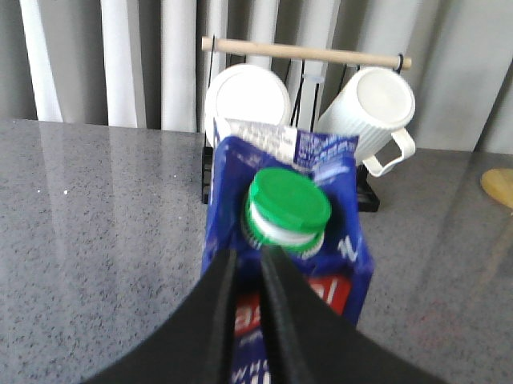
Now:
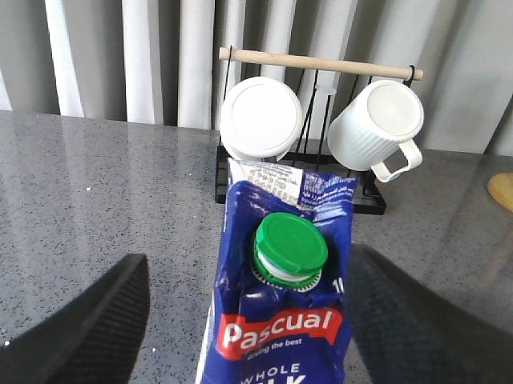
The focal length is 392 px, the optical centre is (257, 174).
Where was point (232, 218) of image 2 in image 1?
[220, 175]
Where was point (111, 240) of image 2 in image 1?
[89, 244]
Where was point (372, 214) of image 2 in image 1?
[365, 211]
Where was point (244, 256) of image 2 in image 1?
[236, 217]
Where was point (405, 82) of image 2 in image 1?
[394, 70]
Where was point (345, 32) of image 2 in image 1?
[331, 28]
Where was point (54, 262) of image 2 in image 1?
[25, 268]
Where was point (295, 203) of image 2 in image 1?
[290, 163]
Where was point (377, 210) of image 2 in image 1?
[371, 207]
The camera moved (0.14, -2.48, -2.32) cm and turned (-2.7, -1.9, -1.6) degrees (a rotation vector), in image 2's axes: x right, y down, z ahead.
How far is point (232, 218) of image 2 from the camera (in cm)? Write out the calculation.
Match in image 1: (220, 175)
Lens distortion: small
With the camera's turn undone = (220, 175) rotated by (2.7, 1.9, 1.6) degrees = (233, 156)
Disparity in y = 156 - 218 = -62 px
Pixels from centre = 156 - 174 = -18 px
Depth = (focal length * move down - pixels from centre * move ahead) / disparity = (392 * (-2.48) - (-18) * (-2.32)) / (-62) = (-972.16 - 41.76) / (-62) = -1013.92 / (-62) = 16.4 cm
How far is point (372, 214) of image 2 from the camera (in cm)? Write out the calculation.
Match in image 1: (365, 211)
Lens distortion: small
With the camera's turn undone = (365, 211) rotated by (2.7, 1.9, 1.6) degrees = (378, 196)
Disparity in y = 196 - 214 = -18 px
Pixels from centre = 196 - 174 = 22 px
Depth = (focal length * move down - pixels from centre * move ahead) / disparity = (392 * (-2.48) - 22 * (-2.32)) / (-18) = (-972.16 - (-51.04)) / (-18) = -921.12 / (-18) = 51.2 cm
